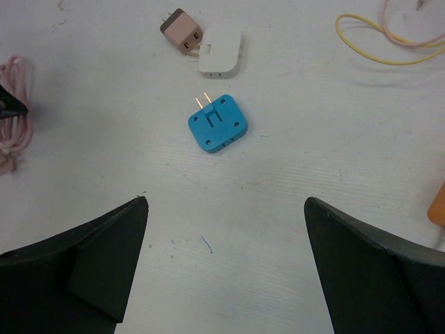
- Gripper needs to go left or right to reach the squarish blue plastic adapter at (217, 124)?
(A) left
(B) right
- A
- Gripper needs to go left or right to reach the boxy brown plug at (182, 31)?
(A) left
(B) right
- A
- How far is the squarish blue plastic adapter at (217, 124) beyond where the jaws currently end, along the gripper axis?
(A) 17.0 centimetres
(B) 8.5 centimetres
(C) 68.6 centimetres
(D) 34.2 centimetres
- A
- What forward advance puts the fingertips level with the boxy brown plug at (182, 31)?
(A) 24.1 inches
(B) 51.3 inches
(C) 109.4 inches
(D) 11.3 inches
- D
